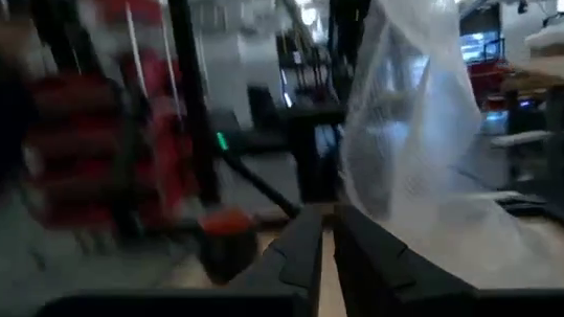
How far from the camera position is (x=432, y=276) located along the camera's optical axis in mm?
60

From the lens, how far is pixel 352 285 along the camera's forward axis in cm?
8.0

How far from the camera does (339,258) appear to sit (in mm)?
92

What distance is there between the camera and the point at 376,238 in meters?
0.08

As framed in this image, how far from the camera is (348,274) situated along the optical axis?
0.273 ft

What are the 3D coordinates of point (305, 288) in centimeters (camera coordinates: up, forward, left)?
(-2.2, 5.6, -0.4)

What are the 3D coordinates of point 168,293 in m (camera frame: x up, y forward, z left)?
(-0.013, 0.034, 0.011)

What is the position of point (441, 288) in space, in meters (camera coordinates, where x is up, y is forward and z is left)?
(-0.022, 0.056, -0.027)

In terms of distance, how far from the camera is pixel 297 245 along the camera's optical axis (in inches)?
2.90

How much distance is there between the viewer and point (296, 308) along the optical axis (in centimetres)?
3.4

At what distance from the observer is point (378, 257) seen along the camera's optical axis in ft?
0.22

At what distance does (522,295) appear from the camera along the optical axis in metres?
0.03
